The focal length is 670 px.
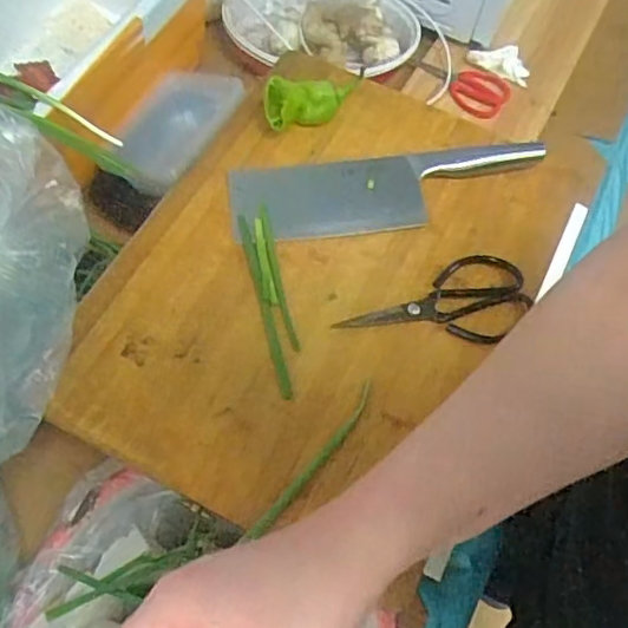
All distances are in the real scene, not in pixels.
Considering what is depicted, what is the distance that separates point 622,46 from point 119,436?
3.061ft

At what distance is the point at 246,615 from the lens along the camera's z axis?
26.9 centimetres

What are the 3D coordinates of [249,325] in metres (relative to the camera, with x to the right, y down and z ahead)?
(-0.056, 0.010, 0.575)

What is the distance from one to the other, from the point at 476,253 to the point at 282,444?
264mm

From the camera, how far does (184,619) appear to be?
27.5 cm

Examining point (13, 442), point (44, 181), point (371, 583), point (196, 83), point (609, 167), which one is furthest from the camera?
point (609, 167)

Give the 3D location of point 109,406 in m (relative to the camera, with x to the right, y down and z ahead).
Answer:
(-0.163, 0.074, 0.530)

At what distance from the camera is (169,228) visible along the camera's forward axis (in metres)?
0.615

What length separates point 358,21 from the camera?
3.057 feet

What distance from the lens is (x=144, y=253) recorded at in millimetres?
603

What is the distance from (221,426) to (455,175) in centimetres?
33.3

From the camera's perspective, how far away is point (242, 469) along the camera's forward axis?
0.512 m

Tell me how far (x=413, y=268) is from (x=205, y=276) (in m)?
0.190

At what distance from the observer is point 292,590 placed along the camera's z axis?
0.273 metres

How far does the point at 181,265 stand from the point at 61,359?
0.132 m

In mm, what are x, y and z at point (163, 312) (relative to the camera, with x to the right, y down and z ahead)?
(-130, -2, 577)

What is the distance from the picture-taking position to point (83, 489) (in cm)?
55.7

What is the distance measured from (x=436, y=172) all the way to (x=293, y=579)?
1.532ft

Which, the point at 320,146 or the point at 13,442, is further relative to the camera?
the point at 320,146

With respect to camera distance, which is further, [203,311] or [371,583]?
[203,311]

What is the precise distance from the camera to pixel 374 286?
60.5 centimetres

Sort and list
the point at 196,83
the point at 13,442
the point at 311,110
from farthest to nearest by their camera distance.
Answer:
the point at 196,83
the point at 311,110
the point at 13,442

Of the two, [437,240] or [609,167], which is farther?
[609,167]
